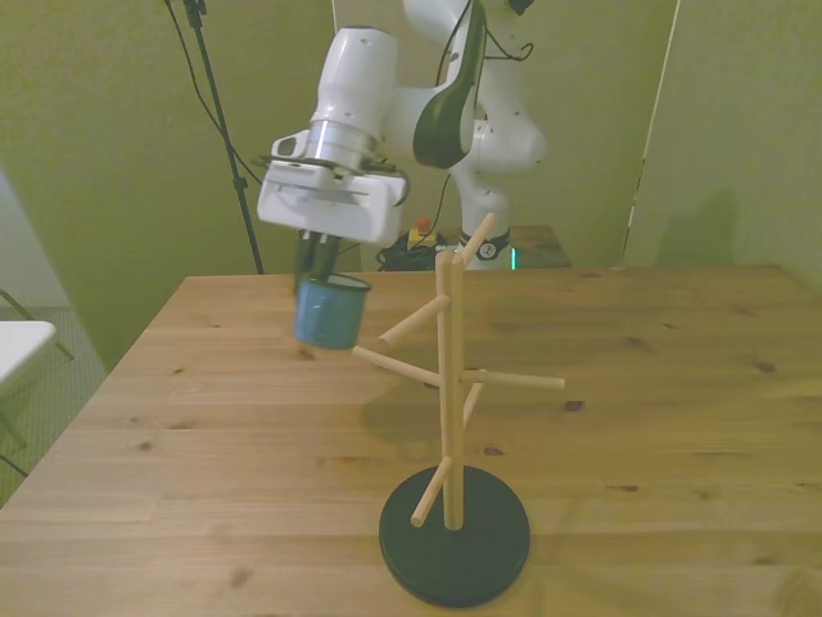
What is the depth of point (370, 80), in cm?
58.1
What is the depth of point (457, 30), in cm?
67.8
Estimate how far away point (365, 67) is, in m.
0.577
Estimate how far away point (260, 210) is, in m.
0.649
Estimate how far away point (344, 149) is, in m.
0.580
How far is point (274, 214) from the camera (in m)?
0.637
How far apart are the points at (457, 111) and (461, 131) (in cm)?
2.5
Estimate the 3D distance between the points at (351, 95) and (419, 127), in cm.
9.7
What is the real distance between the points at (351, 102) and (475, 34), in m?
0.224
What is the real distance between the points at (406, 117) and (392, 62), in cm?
6.5
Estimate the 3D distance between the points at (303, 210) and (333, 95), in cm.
13.6
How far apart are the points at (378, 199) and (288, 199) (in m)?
0.133
